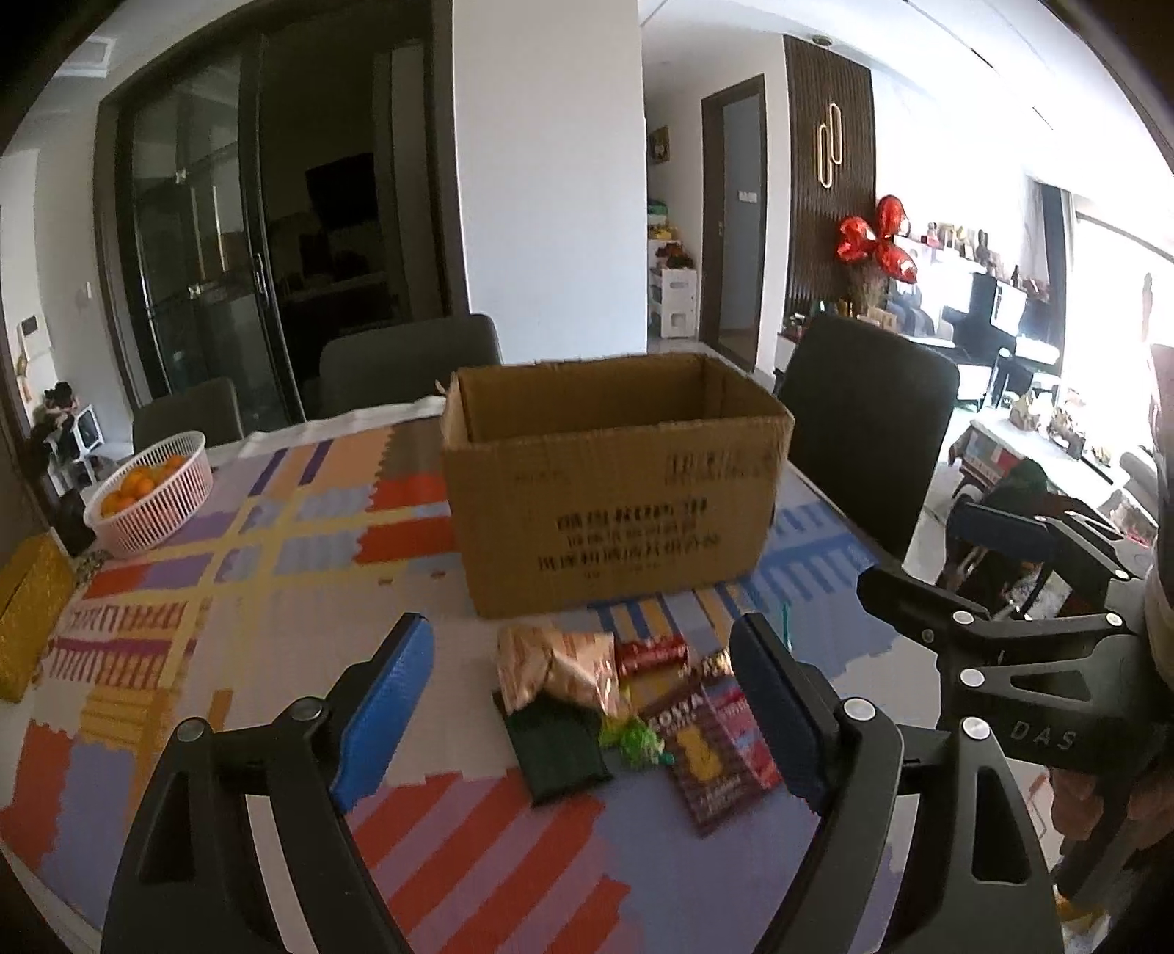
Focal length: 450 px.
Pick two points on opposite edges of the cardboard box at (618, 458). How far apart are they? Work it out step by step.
Actual size ≈ 20.6 cm
Edges: (608, 356), (634, 598)
Size in the image = √((634 - 608)² + (598 - 356)²) = 243 px
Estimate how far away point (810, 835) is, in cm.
18.4
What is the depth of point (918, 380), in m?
0.596
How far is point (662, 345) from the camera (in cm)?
342.7
